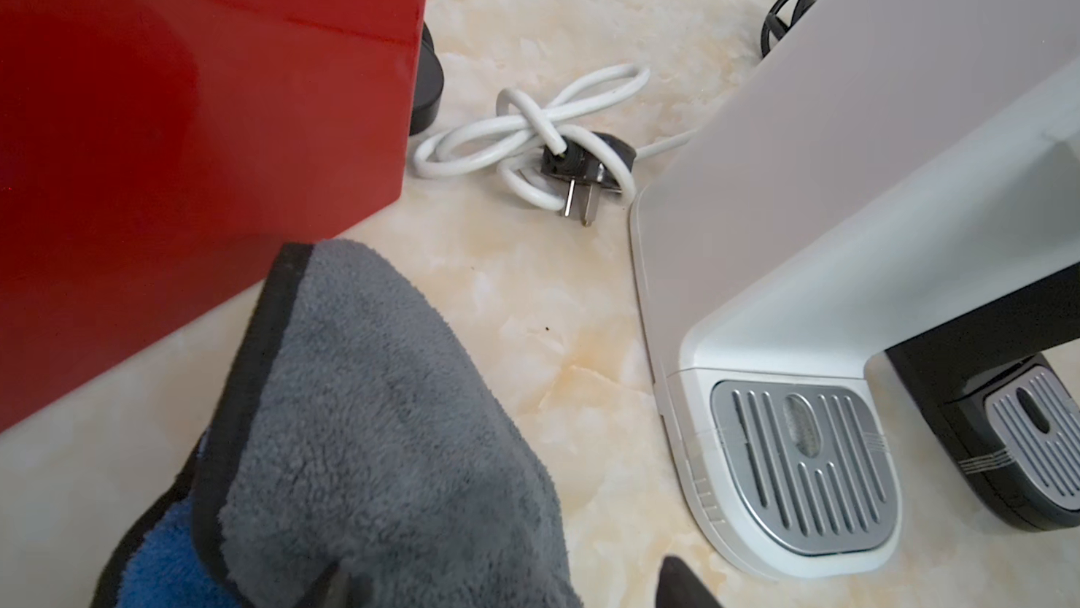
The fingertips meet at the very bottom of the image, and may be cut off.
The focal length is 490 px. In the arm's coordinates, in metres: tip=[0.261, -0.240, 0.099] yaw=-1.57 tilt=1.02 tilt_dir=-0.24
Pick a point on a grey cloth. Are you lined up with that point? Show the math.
Grey cloth: at (387, 474)
Going straight down, the gripper lands at: (510, 588)
Gap right in the image ≈ -0.026 m
Gap up in the image ≈ 0.018 m
Image right, in the arm's axes = (cos(yaw), sin(yaw)) = (cos(-1.57), sin(-1.57)) = (0.001, -1.000)
Image up, in the arm's axes = (-sin(yaw), cos(yaw)) = (1.000, 0.001)
Move = gap right × image right + gap up × image up = -0.026 × (0.001, -1.000) + 0.018 × (1.000, 0.001) = (0.018, 0.026) m
Target = tip + move = (0.261, -0.240) + (0.018, 0.026) = (0.279, -0.214) m
Distance to move = √(0.018² + 0.026²) = 0.032 m
Lined up (within 0.02 m)? 0.032 ≥ 0.02, so no
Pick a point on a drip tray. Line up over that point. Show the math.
Drip tray: at (801, 438)
Going straight down, the gripper lands at: (510, 588)
Gap right in the image ≈ 0.168 m
Gap up in the image ≈ 0.059 m
Image right, in the arm's axes = (cos(yaw), sin(yaw)) = (cos(-1.57), sin(-1.57)) = (0.001, -1.000)
Image up, in the arm's axes = (-sin(yaw), cos(yaw)) = (1.000, 0.001)
Move = gap right × image right + gap up × image up = 0.168 × (0.001, -1.000) + 0.059 × (1.000, 0.001) = (0.059, -0.168) m
Target = tip + move = (0.261, -0.240) + (0.059, -0.168) = (0.320, -0.408) m
Distance to move = √(0.059² + (-0.168)²) = 0.178 m
Lined up to begin with (within 0.02 m)? 0.178 ≥ 0.02, so no
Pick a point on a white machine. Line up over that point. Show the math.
White machine: at (970, 131)
Going straight down, the gripper lands at: (510, 588)
Gap right in the image ≈ 0.114 m
Gap up in the image ≈ 0.103 m
Image right, in the arm's axes = (cos(yaw), sin(yaw)) = (cos(-1.57), sin(-1.57)) = (0.001, -1.000)
Image up, in the arm's axes = (-sin(yaw), cos(yaw)) = (1.000, 0.001)
Move = gap right × image right + gap up × image up = 0.114 × (0.001, -1.000) + 0.103 × (1.000, 0.001) = (0.103, -0.114) m
Target = tip + move = (0.261, -0.240) + (0.103, -0.114) = (0.364, -0.354) m
Distance to move = √(0.103² + (-0.114)²) = 0.154 m
Lined up to begin with (within 0.02 m)? 0.154 ≥ 0.02, so no
